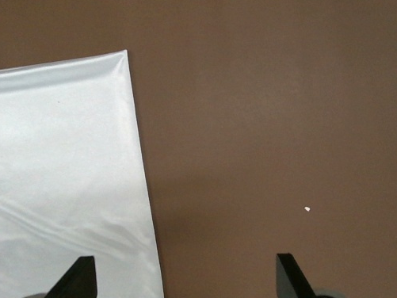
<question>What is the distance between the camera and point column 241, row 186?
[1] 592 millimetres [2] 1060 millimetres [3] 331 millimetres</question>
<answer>[1]</answer>
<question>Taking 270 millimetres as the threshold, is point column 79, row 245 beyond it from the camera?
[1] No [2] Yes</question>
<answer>[2]</answer>
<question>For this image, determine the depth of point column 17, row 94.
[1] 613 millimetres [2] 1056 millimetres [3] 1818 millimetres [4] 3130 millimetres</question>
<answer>[1]</answer>
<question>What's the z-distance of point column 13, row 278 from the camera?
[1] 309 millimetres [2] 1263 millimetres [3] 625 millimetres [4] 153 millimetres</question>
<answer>[3]</answer>
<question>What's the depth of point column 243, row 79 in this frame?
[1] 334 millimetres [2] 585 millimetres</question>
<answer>[2]</answer>
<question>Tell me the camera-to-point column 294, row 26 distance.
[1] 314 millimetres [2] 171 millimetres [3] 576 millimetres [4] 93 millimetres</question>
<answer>[3]</answer>
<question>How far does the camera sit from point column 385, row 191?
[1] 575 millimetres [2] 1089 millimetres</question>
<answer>[1]</answer>
